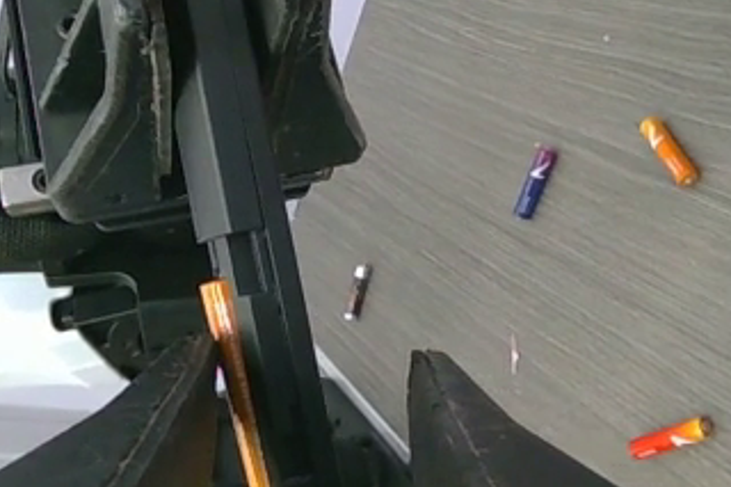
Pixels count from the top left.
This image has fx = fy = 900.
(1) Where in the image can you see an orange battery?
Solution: (236, 410)
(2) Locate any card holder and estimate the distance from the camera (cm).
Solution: I don't see any card holder in this image.
